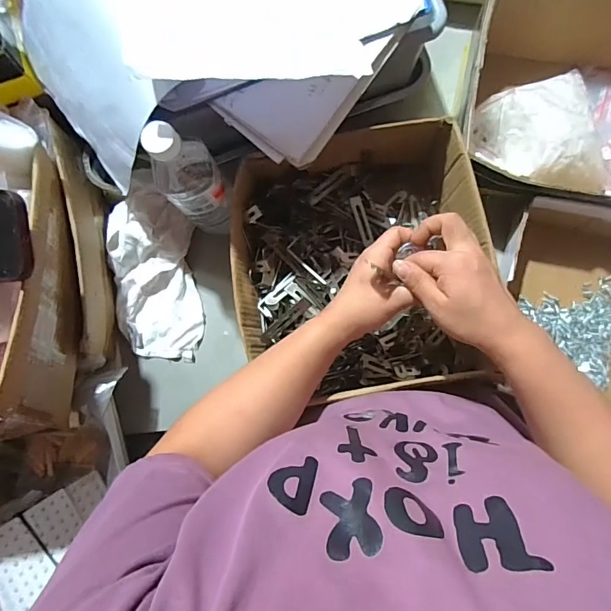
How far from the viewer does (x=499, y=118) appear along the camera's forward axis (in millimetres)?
533

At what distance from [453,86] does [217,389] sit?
20.68 inches

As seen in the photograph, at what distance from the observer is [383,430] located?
32.0 centimetres

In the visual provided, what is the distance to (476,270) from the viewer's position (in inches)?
14.33

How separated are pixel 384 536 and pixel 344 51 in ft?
1.474

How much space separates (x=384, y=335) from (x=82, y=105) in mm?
434

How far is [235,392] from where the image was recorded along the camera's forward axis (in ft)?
1.342

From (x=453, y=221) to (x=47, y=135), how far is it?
466 mm

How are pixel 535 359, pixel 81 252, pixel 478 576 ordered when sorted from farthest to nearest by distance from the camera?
pixel 81 252 → pixel 535 359 → pixel 478 576

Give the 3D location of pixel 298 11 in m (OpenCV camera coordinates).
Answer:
(-0.007, -0.307, 0.446)

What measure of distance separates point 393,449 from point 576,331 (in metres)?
0.376

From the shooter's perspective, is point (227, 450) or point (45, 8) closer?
point (227, 450)

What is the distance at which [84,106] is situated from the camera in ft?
1.532

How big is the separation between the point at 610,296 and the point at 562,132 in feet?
0.707

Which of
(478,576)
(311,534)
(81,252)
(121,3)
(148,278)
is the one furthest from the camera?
(148,278)

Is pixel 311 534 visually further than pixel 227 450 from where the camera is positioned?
No

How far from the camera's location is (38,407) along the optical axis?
412 mm

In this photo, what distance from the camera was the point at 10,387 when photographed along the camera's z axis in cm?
37.1

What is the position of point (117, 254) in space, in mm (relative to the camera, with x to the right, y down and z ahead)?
(-257, -69, 580)

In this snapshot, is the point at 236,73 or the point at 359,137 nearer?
the point at 236,73

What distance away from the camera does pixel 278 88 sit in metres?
0.454

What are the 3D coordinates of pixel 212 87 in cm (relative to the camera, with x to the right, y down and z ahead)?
(-9.5, -22.4, 43.7)

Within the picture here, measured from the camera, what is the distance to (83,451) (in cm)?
52.9
